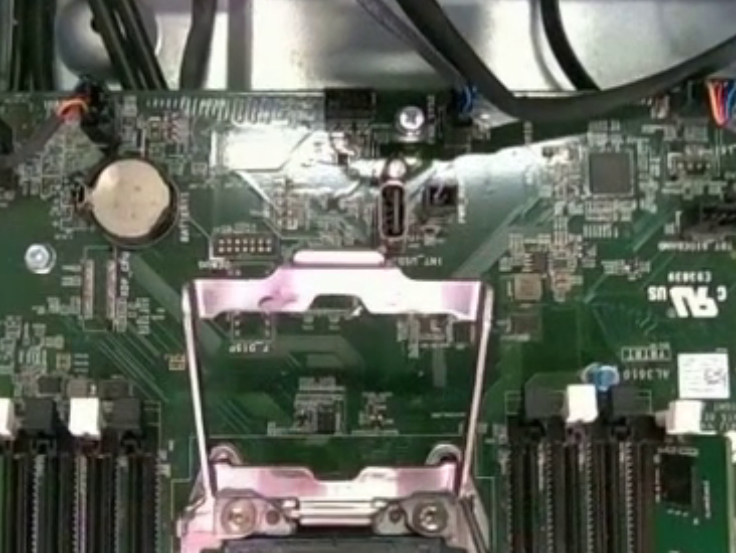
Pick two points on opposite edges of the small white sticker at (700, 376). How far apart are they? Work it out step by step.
True size ≈ 1.3 cm
Opposite edges: (678, 376), (728, 376)
Apparent size = 728 − 678 = 50 px
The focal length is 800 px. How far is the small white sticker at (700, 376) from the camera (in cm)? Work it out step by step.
Distance = focal length × true size / apparent size = 800 × 1.3 / 50 = 20.8 cm
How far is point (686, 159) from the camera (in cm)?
20.8
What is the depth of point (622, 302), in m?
0.205
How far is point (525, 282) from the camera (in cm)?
20.2
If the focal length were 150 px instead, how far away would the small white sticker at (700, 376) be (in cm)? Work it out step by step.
Distance = focal length × true size / apparent size = 150 × 1.3 / 50 = 3.9 cm
